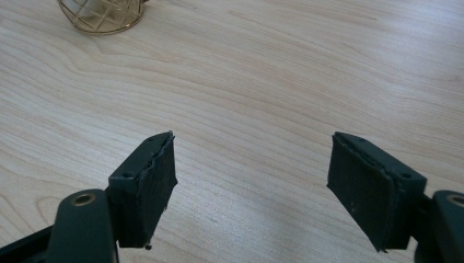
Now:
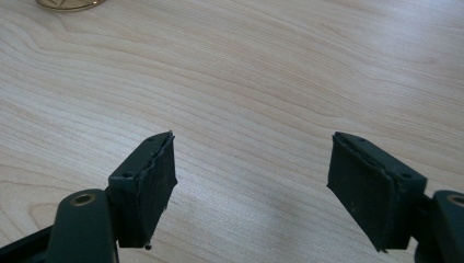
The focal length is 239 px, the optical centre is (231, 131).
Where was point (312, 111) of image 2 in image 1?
[340, 129]
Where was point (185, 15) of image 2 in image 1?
[212, 37]
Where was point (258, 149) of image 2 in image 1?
[291, 167]
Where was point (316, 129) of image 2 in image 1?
hidden
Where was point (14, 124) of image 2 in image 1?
[57, 141]
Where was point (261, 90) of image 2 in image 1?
[289, 108]
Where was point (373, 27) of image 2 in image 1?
[394, 47]
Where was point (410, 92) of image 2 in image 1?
[437, 110]
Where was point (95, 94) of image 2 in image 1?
[131, 113]
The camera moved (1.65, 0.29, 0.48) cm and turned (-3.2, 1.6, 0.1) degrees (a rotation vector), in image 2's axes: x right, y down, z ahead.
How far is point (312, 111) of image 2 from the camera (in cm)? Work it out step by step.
Match in image 1: (340, 129)
Lens distortion: small
Corrected for the turn = (340, 129) rotated by (3.2, -1.6, -0.1) degrees = (332, 116)
Parallax in x = 332 - 312 = 20 px
Pixels from centre = 332 - 231 = 101 px
Depth = (focal length * move right - pixels from centre * move ahead) / parallax = (239 * 1.65 - 101 * 0.48) / 20 = (394.35 - 48.48) / 20 = 345.87 / 20 = 17.3 cm
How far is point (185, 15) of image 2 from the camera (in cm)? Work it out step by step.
Match in image 1: (212, 37)
Lens distortion: small
Corrected for the turn = (212, 37) rotated by (3.2, -1.6, -0.1) degrees = (205, 21)
Parallax in x = 205 - 185 = 20 px
Pixels from centre = 205 - 231 = -26 px
Depth = (focal length * move right - pixels from centre * move ahead) / parallax = (239 * 1.65 - (-26) * 0.48) / 20 = (394.35 - (-12.48)) / 20 = 406.83 / 20 = 20.3 cm
